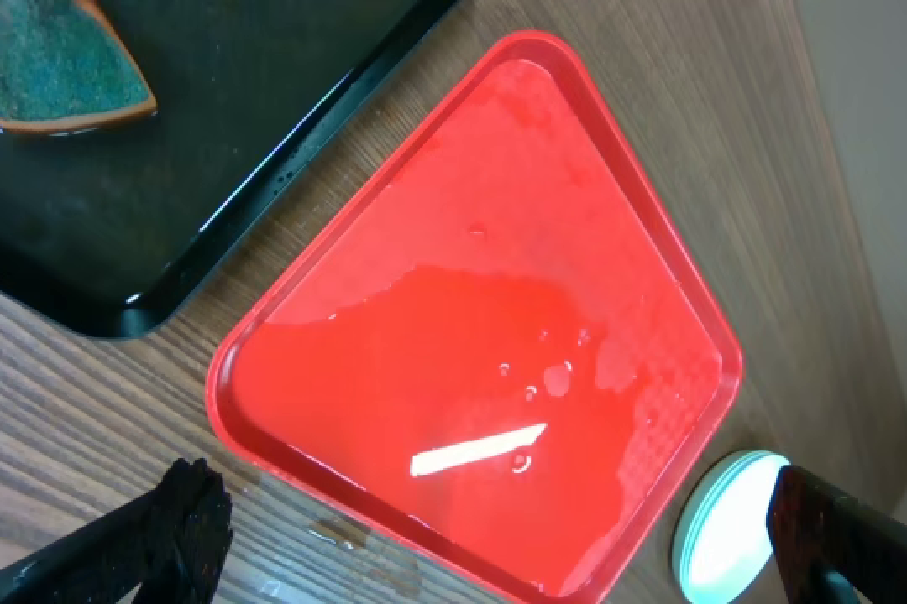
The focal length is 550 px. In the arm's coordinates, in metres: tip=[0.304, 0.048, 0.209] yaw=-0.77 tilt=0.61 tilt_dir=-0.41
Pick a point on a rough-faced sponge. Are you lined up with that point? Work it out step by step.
Rough-faced sponge: pixel (52, 67)
Where the gripper would land if it went straight down: (257, 276)
Offset right in the image ≈ -0.067 m
Offset up in the image ≈ 0.089 m
Image right, in the arm's axes = (cos(yaw), sin(yaw)) = (cos(-0.77), sin(-0.77)) = (0.718, -0.696)
Image up, in the arm's axes = (-sin(yaw), cos(yaw)) = (0.696, 0.718)
Move = offset right · image right + offset up · image up = -0.067 · (0.718, -0.696) + 0.089 · (0.696, 0.718) = (0.014, 0.111) m
Target = tip + move = (0.304, 0.048) + (0.014, 0.111) = (0.318, 0.159) m
Distance to move = √(0.014² + 0.111²) = 0.112 m
Lined up (within 0.02 m)? 0.112 ≥ 0.02, so no
